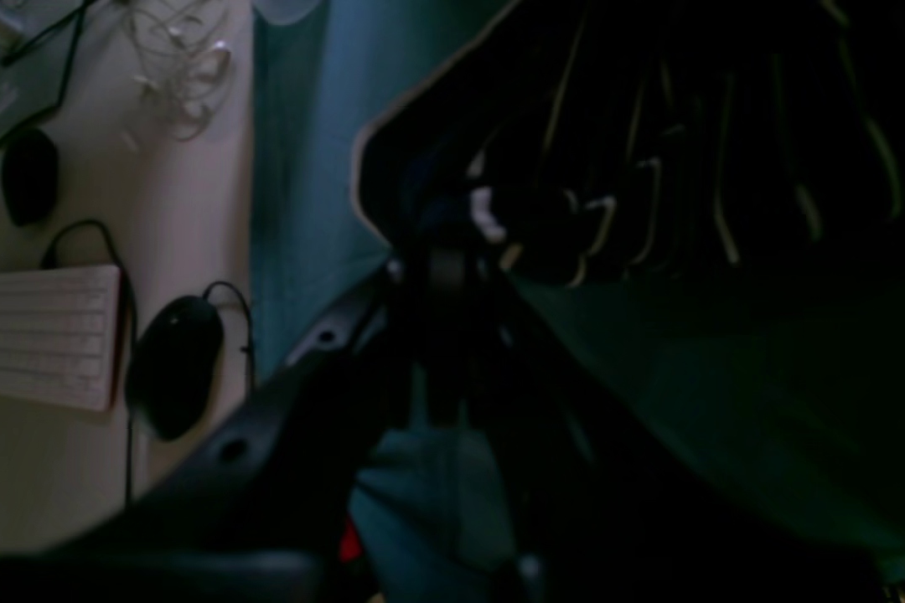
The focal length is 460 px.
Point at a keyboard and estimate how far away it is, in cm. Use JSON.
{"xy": [42, 334], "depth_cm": 43.1}
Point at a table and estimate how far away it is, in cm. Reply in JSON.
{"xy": [306, 167], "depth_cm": 32.3}
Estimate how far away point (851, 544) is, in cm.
16.8
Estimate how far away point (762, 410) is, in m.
0.186
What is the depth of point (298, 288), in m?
0.306
